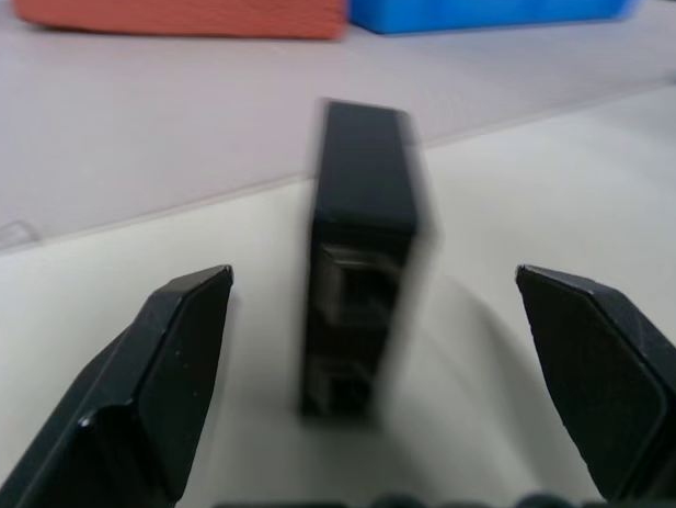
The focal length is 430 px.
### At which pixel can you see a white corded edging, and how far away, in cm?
The camera can't see the white corded edging from here.

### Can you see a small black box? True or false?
True

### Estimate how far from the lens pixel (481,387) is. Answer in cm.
10.2 centimetres

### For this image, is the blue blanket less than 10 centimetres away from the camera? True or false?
I can't spot any blue blanket.

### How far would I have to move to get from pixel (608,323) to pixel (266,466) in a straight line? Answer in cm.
6.8 centimetres

